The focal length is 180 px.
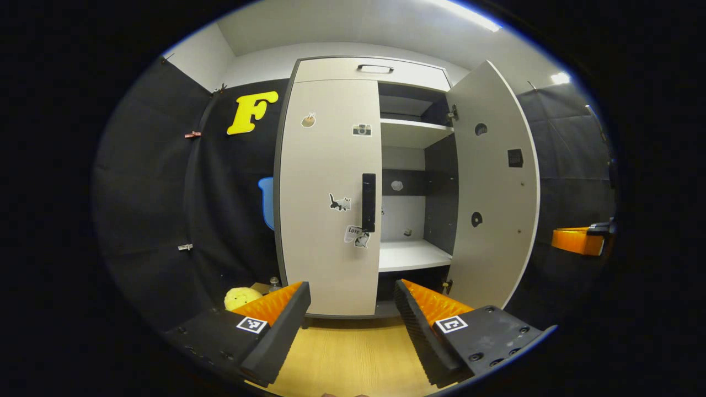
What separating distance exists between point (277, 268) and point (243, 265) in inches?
8.42

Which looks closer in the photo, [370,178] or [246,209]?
[370,178]

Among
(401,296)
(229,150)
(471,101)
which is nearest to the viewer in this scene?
(401,296)

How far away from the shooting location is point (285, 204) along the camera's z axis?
0.419 meters

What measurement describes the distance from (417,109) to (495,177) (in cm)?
50.2

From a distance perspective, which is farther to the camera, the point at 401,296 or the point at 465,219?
the point at 465,219

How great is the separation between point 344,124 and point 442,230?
51.1cm

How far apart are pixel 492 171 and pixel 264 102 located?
1.073 metres

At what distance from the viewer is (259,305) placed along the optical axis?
3.47 inches

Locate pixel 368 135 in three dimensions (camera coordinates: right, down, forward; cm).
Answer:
(4.2, -18.7, 41.4)

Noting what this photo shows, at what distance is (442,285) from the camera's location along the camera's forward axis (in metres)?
0.479

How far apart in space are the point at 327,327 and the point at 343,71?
102.8 cm

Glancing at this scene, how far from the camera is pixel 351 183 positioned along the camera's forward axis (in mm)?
421

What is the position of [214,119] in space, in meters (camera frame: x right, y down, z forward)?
(-0.822, -0.554, 0.702)

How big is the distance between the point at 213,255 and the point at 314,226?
2.688 ft

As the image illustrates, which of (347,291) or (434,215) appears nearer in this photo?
(347,291)

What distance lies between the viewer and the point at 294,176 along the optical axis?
1.364 feet

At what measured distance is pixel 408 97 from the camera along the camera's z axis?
19.68 inches

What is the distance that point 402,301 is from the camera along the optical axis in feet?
0.374

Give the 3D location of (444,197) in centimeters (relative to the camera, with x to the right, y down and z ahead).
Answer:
(32.2, -1.3, 55.6)

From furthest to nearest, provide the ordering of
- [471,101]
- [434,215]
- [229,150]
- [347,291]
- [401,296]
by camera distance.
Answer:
[229,150] > [434,215] > [347,291] > [471,101] > [401,296]

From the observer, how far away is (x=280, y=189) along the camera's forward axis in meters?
0.416

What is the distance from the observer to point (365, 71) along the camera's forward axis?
404 mm
